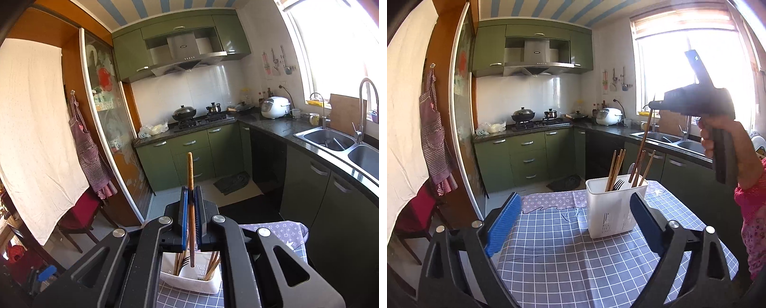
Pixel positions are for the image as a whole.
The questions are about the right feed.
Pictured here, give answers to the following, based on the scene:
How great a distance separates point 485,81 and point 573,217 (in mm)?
2158

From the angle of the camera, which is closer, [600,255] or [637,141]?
[600,255]

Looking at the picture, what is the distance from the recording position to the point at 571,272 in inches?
9.76

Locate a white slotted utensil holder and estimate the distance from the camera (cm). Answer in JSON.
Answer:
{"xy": [616, 208], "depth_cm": 31.0}

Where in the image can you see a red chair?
(416, 213)

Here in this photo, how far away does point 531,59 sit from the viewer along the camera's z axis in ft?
5.202

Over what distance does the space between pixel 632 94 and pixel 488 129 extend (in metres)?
1.856

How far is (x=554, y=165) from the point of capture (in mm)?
1946

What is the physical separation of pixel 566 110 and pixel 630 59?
1.338 meters

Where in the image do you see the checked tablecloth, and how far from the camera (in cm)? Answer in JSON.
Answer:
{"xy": [567, 256], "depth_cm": 29.4}

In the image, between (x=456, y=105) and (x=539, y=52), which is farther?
(x=539, y=52)

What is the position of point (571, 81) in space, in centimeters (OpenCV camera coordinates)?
(-7.4, -125.8, 228.0)

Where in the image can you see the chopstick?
(644, 137)

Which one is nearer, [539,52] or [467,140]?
[467,140]

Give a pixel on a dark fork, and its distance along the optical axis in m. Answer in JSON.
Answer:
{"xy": [618, 184], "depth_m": 0.338}

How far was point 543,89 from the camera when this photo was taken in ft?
6.882

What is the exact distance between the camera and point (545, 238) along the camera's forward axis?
0.347 meters

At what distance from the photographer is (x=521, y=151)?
1.667m

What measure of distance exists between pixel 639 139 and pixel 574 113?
135.4 centimetres

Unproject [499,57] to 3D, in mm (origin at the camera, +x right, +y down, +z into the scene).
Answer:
(-937, -1199, 1324)

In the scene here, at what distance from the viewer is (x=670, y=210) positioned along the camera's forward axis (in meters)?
0.404

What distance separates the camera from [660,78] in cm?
131.0
